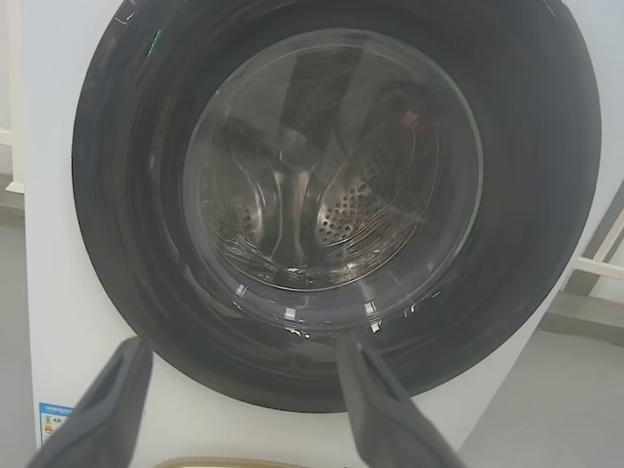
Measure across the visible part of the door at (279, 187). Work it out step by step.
True span ≈ 47.5 cm
Opposite edges: (73, 187), (595, 187)
Span in the image = 595 - 73 = 522 px
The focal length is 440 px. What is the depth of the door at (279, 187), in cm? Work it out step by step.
Depth = focal length × true span / span in the image = 440 × 47.5 / 522 = 40.0 cm
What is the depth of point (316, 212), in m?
0.487
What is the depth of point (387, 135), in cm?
43.4
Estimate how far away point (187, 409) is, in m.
0.558
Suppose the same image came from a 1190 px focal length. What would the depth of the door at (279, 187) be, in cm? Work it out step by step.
Depth = focal length × true span / span in the image = 1190 × 47.5 / 522 = 108.3 cm
